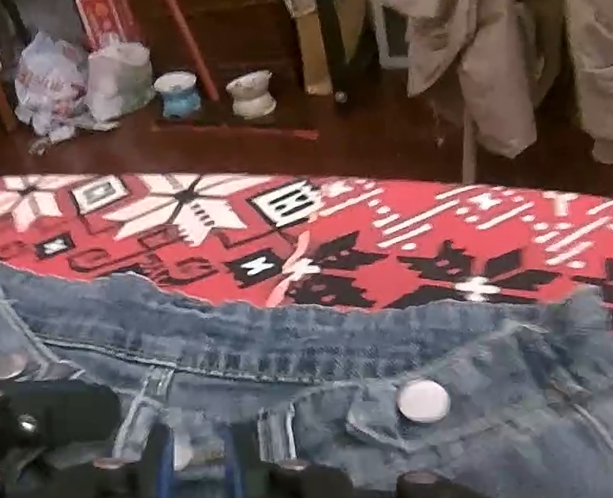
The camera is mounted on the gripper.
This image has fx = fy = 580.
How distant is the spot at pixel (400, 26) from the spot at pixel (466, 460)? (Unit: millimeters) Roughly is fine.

about 1632 millimetres

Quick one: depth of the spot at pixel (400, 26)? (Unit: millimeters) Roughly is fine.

about 1619 millimetres

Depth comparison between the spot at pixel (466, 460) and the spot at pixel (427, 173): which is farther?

the spot at pixel (427, 173)

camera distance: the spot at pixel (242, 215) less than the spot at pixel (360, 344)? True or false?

false

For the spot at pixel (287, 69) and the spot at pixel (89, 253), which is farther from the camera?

the spot at pixel (287, 69)

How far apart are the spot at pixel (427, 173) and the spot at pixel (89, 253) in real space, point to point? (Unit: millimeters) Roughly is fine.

about 1031 millimetres

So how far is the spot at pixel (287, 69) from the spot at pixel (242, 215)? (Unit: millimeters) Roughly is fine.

about 1360 millimetres

